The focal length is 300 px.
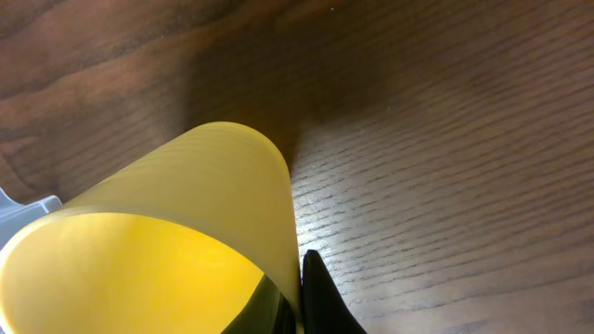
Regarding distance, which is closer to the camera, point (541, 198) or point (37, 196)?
point (541, 198)

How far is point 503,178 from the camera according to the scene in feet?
0.454

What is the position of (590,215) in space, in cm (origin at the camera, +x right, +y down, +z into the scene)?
(13.9, 2.3, 14.0)

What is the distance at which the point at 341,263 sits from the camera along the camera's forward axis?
161 millimetres

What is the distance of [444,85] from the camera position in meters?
0.128

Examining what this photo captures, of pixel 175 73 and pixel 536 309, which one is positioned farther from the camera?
pixel 536 309

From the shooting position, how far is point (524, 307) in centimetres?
15.9

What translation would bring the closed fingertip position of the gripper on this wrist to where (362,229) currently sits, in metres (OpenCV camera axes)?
(0.035, -0.002, 0.058)

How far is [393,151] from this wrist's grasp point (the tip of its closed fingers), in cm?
7.6

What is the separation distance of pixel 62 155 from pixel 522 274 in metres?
0.246

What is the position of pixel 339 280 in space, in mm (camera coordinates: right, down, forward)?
(25, 63, 164)

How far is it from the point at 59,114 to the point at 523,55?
213 millimetres

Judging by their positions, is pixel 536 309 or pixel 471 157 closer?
pixel 471 157

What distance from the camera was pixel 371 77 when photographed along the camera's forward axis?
0.130 meters

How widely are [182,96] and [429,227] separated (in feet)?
0.444

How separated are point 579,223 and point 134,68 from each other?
22.1cm

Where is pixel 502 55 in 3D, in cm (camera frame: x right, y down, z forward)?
(8.6, -4.5, 12.2)

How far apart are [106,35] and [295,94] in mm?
90

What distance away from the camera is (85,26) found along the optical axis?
13.4 centimetres

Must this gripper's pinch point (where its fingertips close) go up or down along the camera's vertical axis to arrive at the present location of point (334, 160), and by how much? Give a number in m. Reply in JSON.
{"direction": "up", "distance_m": 0.037}

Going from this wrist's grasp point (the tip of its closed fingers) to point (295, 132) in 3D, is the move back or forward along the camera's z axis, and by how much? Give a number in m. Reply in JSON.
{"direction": "forward", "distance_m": 0.046}

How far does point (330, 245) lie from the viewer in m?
0.158

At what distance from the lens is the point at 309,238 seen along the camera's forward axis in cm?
15.7

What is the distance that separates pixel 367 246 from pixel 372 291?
0.029m

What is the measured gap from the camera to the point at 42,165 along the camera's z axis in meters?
0.159
